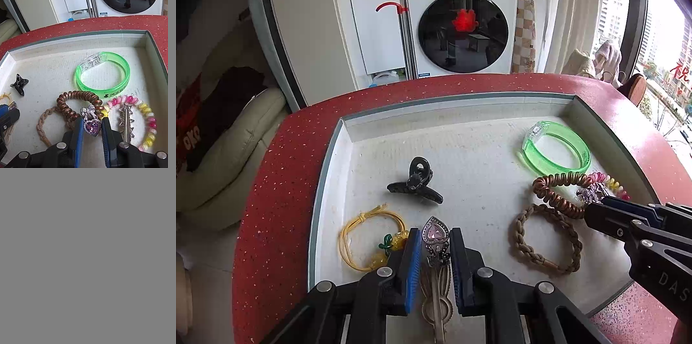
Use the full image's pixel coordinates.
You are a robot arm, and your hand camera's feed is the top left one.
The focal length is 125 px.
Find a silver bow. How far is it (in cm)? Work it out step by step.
Position in the image: (92, 125)
Endpoints: (87, 106), (95, 136)
Apparent span = √((95 − 87)² + (136 − 106)²) = 31 px
Real span ≈ 3.3 cm
Distance = focal length × real span / apparent span = 125 × 3.3 / 31 = 13.3 cm
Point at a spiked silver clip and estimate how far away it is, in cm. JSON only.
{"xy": [126, 124], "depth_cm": 12.8}
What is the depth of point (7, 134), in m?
0.154
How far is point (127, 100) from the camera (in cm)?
14.5
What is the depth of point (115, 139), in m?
0.087
